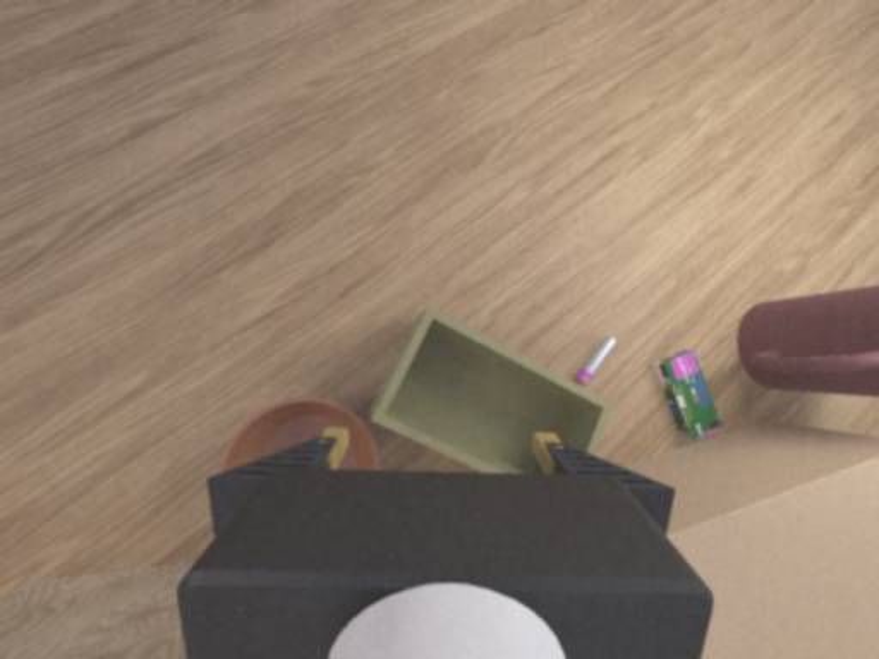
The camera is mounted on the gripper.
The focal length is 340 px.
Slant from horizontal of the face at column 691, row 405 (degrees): 1
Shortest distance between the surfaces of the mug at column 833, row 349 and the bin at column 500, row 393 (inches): 5.5
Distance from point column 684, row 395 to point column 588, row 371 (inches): 3.5
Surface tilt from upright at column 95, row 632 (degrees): 0
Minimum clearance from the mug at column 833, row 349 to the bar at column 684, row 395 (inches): 1.3
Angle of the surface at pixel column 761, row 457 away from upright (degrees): 0
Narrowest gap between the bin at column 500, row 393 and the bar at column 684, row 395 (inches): 3.3
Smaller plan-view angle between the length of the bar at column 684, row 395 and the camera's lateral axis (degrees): 70
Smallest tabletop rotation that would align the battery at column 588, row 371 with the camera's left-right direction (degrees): 49
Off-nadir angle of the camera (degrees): 13
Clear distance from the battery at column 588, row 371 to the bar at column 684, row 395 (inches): 1.7
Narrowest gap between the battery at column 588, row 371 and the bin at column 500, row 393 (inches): 0.5
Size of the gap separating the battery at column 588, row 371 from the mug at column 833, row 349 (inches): 4.2
